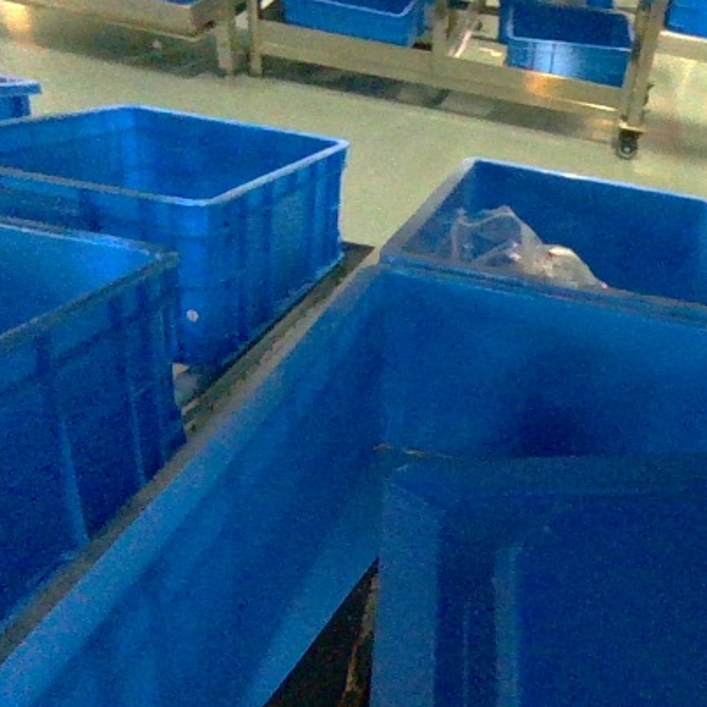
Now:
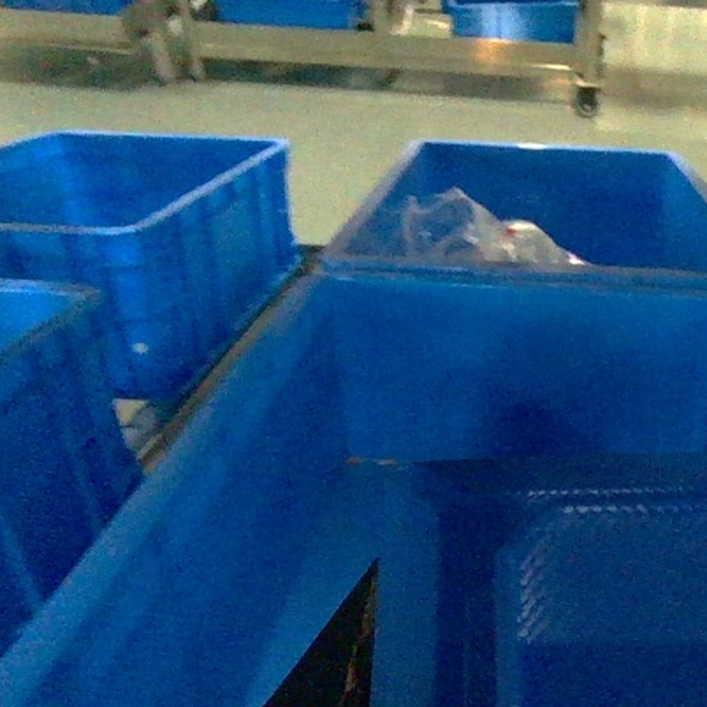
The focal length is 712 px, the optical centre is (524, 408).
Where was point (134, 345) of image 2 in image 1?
[187, 312]
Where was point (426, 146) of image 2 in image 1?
[477, 164]
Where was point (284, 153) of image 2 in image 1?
[343, 153]
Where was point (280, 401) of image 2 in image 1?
[336, 375]
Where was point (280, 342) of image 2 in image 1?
[344, 320]
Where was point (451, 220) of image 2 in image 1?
[496, 236]
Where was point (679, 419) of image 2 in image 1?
[697, 445]
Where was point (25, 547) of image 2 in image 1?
[79, 480]
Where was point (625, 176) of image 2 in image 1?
[664, 217]
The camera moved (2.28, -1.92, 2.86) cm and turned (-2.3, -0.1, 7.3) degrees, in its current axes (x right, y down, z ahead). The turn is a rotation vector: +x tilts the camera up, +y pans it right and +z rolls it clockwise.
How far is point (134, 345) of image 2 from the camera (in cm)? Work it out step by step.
Match in image 1: (187, 312)
Lens distortion: small
With the camera's turn undone = (187, 312) rotated by (2.3, 0.1, -7.3) degrees = (176, 327)
Parallax in x = 176 - 134 = 42 px
Pixels from centre = 176 - 524 = -348 px
Depth = (focal length * move right - pixels from centre * move ahead) / parallax = (712 * 2.28 - (-348) * 2.86) / 42 = (1623.36 - (-995.28)) / 42 = 2618.64 / 42 = 62.3 cm
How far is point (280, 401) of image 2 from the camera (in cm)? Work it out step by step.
Match in image 1: (336, 375)
Lens distortion: small
With the camera's turn undone = (336, 375) rotated by (2.3, 0.1, -7.3) degrees = (332, 371)
Parallax in x = 332 - 280 = 52 px
Pixels from centre = 332 - 524 = -192 px
Depth = (focal length * move right - pixels from centre * move ahead) / parallax = (712 * 2.28 - (-192) * 2.86) / 52 = (1623.36 - (-549.12)) / 52 = 2172.48 / 52 = 41.8 cm
